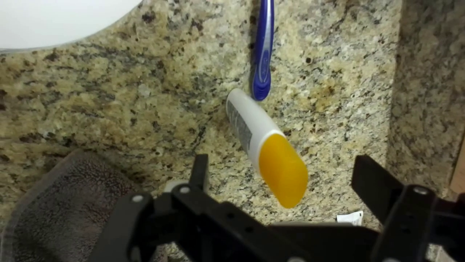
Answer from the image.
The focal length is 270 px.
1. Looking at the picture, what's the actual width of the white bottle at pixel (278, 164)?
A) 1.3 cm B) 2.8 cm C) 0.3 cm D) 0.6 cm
B)
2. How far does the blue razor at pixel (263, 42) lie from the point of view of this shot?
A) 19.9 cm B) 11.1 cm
A)
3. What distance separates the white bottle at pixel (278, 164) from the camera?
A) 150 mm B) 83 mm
A)
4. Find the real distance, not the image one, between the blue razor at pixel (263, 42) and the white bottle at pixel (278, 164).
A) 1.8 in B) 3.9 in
B)
